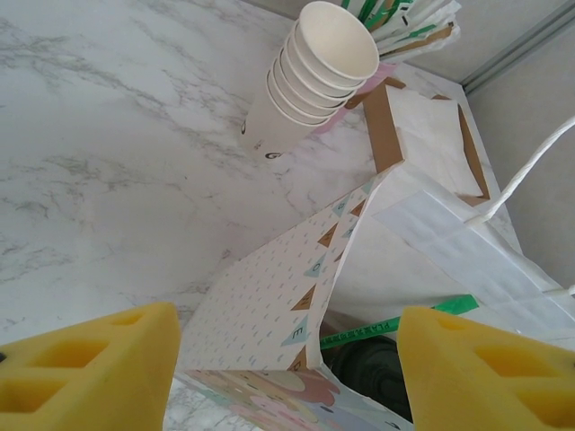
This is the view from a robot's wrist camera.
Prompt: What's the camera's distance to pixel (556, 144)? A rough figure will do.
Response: 73 cm

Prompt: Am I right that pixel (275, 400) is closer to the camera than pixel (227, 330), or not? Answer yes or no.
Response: yes

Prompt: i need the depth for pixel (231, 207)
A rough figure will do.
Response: 42 cm

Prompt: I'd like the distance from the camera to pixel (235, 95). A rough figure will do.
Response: 49 cm

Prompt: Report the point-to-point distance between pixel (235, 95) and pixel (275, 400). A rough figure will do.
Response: 41 cm

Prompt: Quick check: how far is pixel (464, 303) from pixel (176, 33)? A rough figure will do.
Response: 48 cm

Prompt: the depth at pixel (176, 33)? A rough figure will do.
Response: 48 cm

